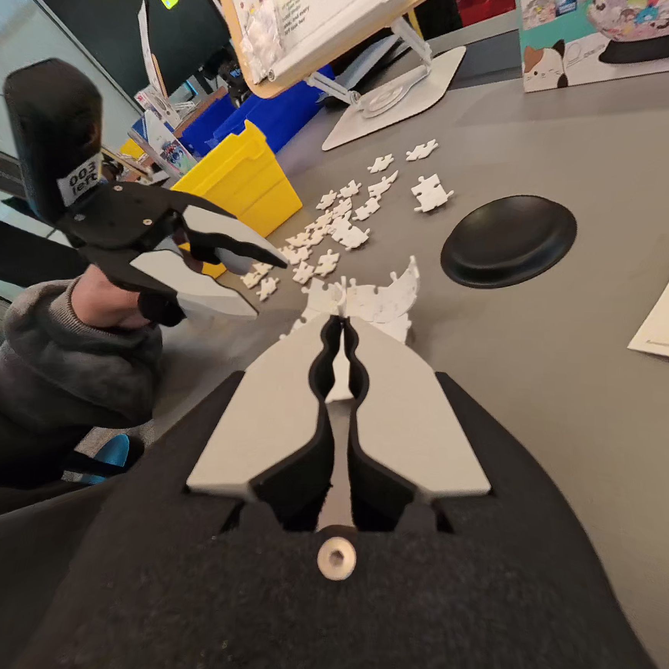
distance from camera to the surface at column 171, row 165: 37 inches.
distance from camera to the surface at column 427, row 156: 15 inches.
distance from camera to the surface at column 217, row 255: 11 inches.
distance from camera to the surface at column 370, row 399: 3 inches.
distance from camera to the surface at column 96, row 205: 9 inches.
distance from camera to the surface at column 492, row 370: 7 inches.
